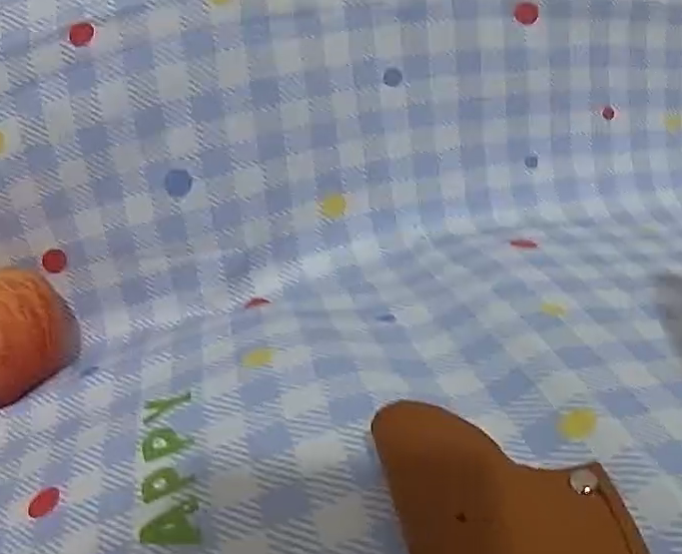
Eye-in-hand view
The actual distance between the surface at (273, 193) and the surface at (147, 172) is close to 3 in.
Between the surface at (183, 169) and the surface at (479, 386), the distance is 8 in.
Measured from the camera, the surface at (184, 377) is 10 in away.
The surface at (183, 169) appears at a camera distance of 13 in.
Out of the surface at (479, 386) and the surface at (273, 193), the one further from the camera is the surface at (273, 193).
In camera coordinates, the surface at (147, 172) has a depth of 13 in.
In this image, the surface at (268, 514) is behind the surface at (427, 483) by roughly 1 in.
